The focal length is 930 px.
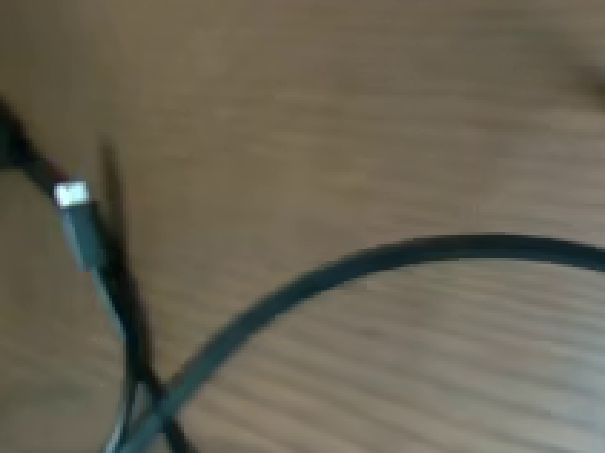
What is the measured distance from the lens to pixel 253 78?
0.26 m

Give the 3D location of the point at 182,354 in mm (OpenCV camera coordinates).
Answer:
(-37, 40, 300)

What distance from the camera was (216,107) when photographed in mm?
268

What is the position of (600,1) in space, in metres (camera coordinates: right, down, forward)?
(0.059, -0.045, 0.181)

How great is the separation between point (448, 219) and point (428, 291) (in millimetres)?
19

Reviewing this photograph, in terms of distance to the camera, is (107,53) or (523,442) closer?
(523,442)

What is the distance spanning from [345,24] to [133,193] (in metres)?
0.10

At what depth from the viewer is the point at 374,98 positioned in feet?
0.74

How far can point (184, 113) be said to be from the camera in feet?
0.91

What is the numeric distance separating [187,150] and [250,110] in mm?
30

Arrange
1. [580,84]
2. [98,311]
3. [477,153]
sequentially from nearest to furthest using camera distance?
[580,84] < [477,153] < [98,311]

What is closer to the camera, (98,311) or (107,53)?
(107,53)

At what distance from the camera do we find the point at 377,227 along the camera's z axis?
23.2 centimetres

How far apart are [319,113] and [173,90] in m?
0.06

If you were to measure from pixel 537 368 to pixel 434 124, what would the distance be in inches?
2.39

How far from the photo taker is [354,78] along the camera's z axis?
230 millimetres

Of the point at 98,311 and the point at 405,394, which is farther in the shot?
the point at 98,311

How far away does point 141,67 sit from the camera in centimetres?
28.7

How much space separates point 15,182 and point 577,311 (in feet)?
0.74

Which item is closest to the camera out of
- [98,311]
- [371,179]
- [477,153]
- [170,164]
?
[477,153]

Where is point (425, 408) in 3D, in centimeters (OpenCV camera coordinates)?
(3.1, 4.6, 23.1)

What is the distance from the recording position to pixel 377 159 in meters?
0.23

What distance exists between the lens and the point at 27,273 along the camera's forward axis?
1.172 ft
